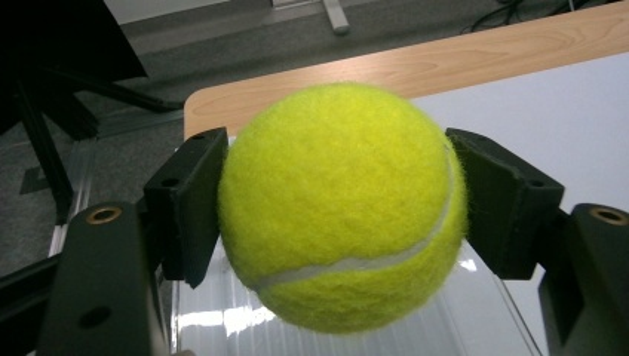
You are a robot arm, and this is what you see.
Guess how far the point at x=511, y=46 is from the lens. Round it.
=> ~38 centimeters.
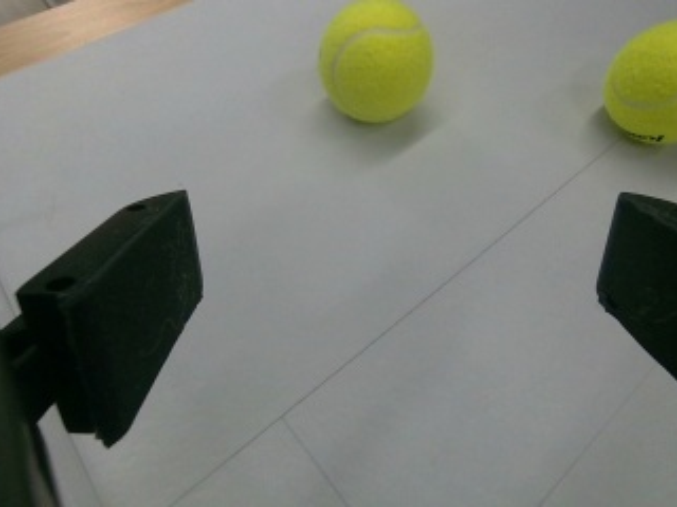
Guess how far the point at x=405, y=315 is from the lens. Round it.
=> ~22 centimeters.
